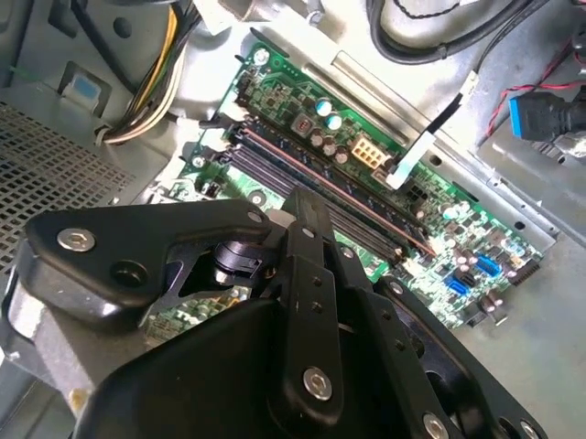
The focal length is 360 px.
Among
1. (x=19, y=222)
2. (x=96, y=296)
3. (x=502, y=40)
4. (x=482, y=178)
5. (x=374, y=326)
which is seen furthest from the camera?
(x=482, y=178)

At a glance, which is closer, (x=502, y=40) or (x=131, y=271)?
(x=131, y=271)

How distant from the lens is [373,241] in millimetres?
244

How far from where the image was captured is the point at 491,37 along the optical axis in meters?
0.192

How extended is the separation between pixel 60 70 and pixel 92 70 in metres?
0.019

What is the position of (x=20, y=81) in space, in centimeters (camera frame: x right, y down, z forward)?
(-15.8, -8.0, 20.8)

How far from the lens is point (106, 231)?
7.5cm

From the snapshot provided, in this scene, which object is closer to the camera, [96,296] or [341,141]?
[96,296]

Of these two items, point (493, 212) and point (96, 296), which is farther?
point (493, 212)

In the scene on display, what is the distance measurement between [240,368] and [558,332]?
0.247 meters

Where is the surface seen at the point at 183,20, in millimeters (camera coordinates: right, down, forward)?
(-56, -103, 185)

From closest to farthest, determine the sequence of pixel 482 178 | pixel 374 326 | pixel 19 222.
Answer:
pixel 374 326 → pixel 19 222 → pixel 482 178

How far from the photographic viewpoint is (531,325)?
0.246 m

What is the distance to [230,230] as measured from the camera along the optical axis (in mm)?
100

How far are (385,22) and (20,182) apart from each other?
0.640 feet

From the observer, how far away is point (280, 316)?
0.260 feet

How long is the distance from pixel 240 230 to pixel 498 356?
0.788ft

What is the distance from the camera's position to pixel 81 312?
65 millimetres

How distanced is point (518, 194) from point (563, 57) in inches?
3.48

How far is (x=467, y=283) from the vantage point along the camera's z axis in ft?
0.850

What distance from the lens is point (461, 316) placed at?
0.279 metres

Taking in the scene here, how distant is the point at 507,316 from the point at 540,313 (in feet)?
0.074

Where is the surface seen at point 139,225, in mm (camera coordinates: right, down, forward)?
(-35, 1, 83)
